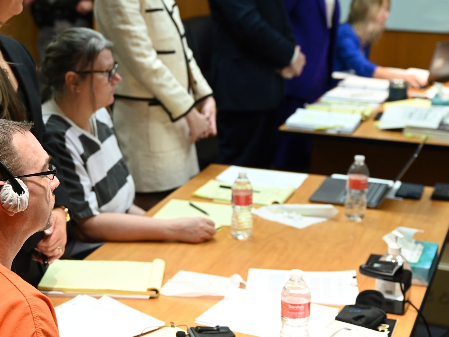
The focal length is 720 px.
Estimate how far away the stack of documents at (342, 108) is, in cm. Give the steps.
Edge pixels: (305, 108), (376, 109)
Actual size ≈ 34.8 cm
Apparent size = √((376 - 305)² + (109 - 108)²) = 71 px
Distance = focal length × actual size / apparent size = 720 × 34.8 / 71 = 352.9 cm
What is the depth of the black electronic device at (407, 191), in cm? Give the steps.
Edge pixels: (398, 189), (422, 192)
Actual size ≈ 8.4 cm
Apparent size = √((422 - 398)² + (192 - 189)²) = 24 px
Distance = focal length × actual size / apparent size = 720 × 8.4 / 24 = 252.0 cm
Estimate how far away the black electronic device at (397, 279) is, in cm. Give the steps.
Edge pixels: (359, 271), (411, 285)
Actual size ≈ 12.3 cm
Apparent size = √((411 - 359)² + (285 - 271)²) = 54 px
Distance = focal length × actual size / apparent size = 720 × 12.3 / 54 = 164.0 cm
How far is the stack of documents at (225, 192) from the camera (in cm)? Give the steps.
Edge pixels: (198, 188), (288, 197)
Actual size ≈ 30.6 cm
Apparent size = √((288 - 198)² + (197 - 188)²) = 90 px
Distance = focal length × actual size / apparent size = 720 × 30.6 / 90 = 244.8 cm
